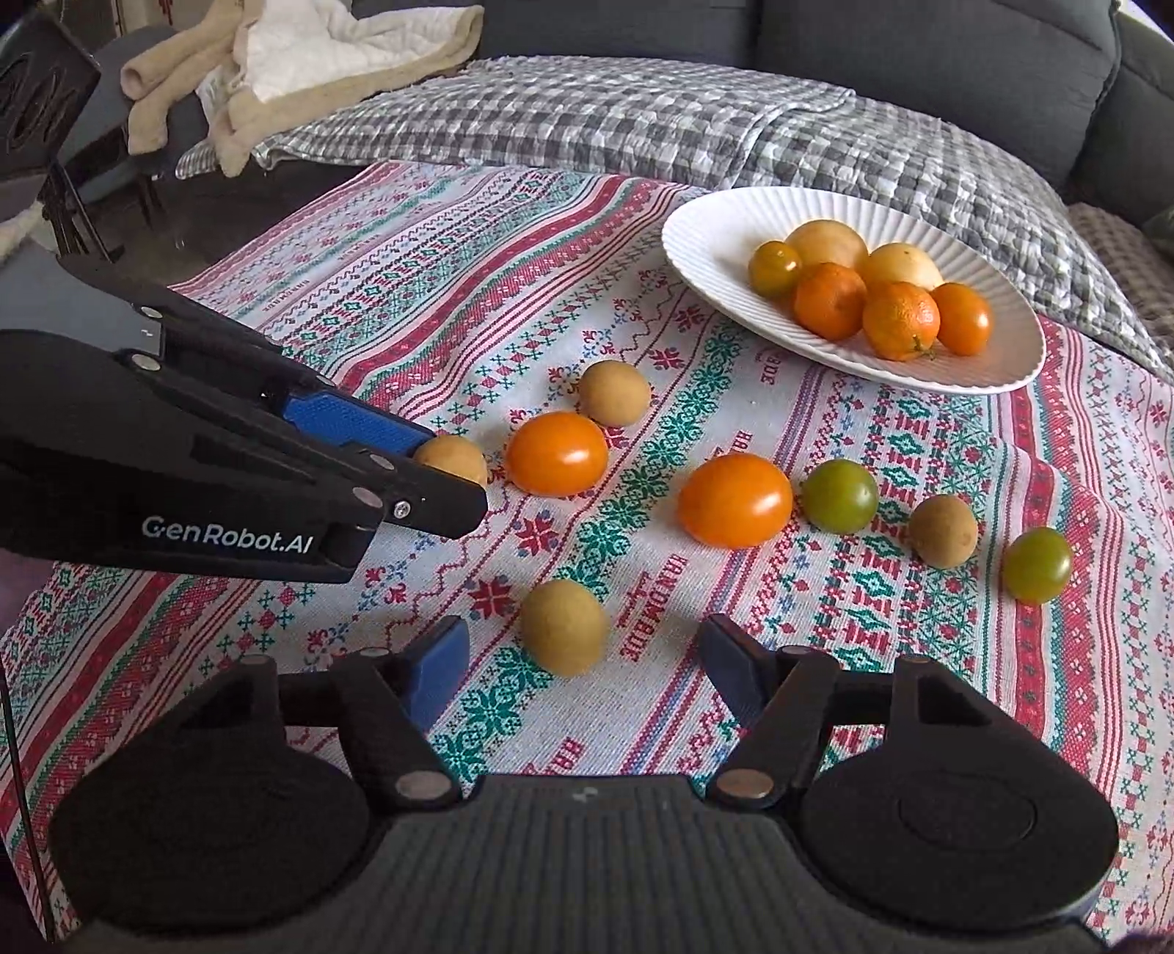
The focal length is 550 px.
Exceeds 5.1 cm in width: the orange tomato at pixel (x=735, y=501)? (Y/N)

N

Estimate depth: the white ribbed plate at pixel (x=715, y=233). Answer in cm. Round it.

28 cm

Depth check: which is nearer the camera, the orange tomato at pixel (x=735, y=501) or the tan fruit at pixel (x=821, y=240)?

the orange tomato

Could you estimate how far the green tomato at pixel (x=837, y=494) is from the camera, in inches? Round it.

7 in

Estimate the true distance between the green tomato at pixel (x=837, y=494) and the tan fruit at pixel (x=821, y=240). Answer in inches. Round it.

6 in

